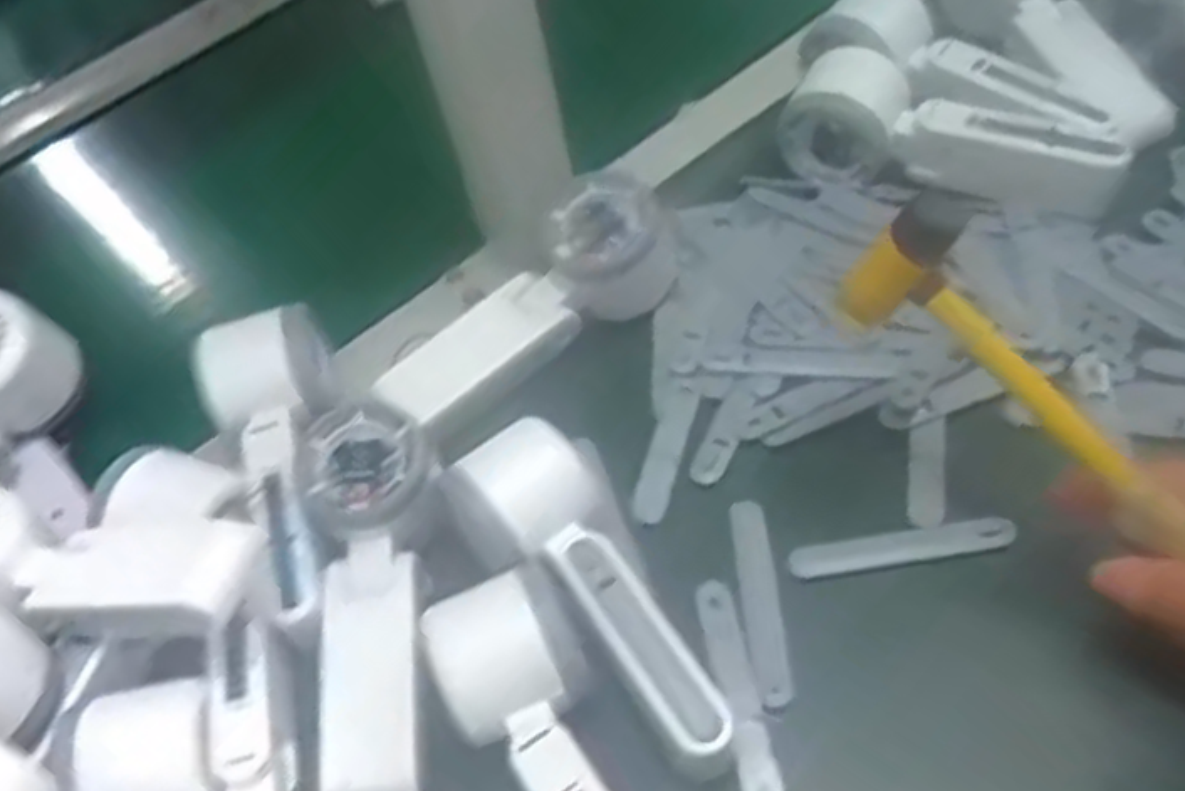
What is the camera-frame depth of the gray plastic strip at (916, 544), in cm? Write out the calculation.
Edges: (787, 566), (1017, 530)
Actual size across the view ≈ 10.0 cm
Apparent size = √((1017 - 787)² + (566 - 530)²) = 233 px
Focal length ≈ 1130 px
Depth = focal length × actual size / apparent size = 1130 × 10.0 / 233 = 48.5 cm
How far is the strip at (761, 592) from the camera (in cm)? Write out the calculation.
Edges: (745, 500), (777, 709)
Actual size across the view ≈ 9.0 cm
Apparent size = √((777 - 745)² + (709 - 500)²) = 211 px
Depth = focal length × actual size / apparent size = 1130 × 9.0 / 211 = 48.2 cm
